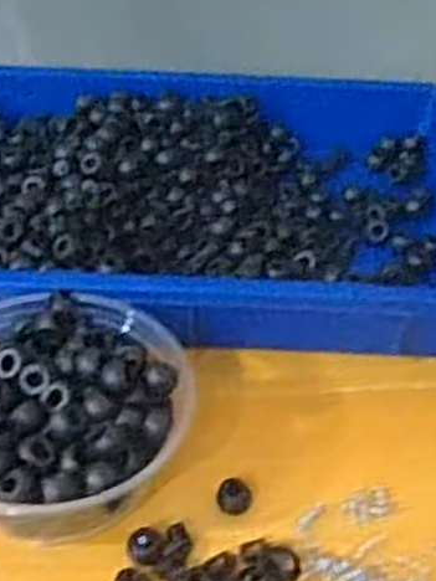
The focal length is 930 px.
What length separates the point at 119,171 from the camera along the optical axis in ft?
1.99

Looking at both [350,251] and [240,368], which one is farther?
[350,251]

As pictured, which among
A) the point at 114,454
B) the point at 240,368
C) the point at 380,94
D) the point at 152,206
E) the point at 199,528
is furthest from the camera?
the point at 380,94

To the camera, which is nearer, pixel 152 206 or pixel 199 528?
pixel 199 528

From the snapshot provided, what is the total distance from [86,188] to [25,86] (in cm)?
13.3

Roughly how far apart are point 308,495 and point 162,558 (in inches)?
3.28

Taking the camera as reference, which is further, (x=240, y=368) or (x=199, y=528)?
(x=240, y=368)

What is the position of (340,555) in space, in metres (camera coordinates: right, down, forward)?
(0.059, 0.126, 0.450)

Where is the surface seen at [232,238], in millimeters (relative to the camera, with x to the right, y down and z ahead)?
(9, -32, 584)

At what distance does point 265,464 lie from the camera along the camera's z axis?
0.49 metres

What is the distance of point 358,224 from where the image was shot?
0.64 meters

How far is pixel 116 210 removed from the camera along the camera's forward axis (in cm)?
58.9

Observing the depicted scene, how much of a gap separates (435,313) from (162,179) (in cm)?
20.1

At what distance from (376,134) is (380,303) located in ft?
0.68

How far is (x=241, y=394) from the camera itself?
52.8cm

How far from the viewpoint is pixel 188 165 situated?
0.63 metres

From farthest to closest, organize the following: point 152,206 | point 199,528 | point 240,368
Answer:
1. point 152,206
2. point 240,368
3. point 199,528

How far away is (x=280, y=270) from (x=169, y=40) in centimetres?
24.5

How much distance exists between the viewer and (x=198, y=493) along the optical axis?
1.546ft

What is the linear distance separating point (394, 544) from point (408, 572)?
0.02 m

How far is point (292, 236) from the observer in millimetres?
611

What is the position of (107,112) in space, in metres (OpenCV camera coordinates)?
(-0.078, -0.126, 0.656)

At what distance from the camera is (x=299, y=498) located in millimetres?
475
